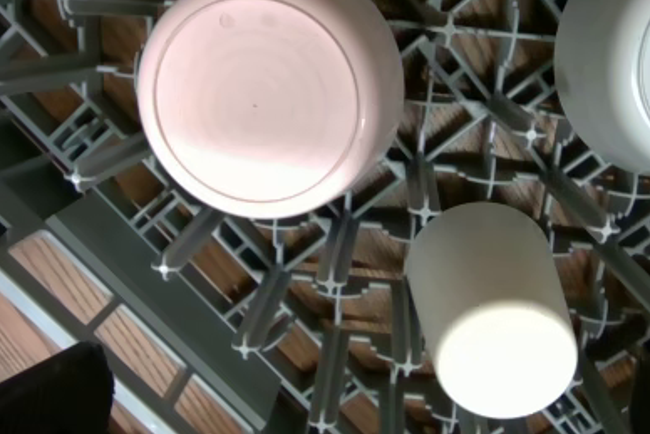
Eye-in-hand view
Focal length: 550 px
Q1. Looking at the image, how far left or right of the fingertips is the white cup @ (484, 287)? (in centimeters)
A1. 4.5 centimetres right.

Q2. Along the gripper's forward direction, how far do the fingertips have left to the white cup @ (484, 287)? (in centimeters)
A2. 10.5 centimetres.

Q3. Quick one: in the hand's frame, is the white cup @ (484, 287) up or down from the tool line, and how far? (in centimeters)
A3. 6.1 centimetres down.

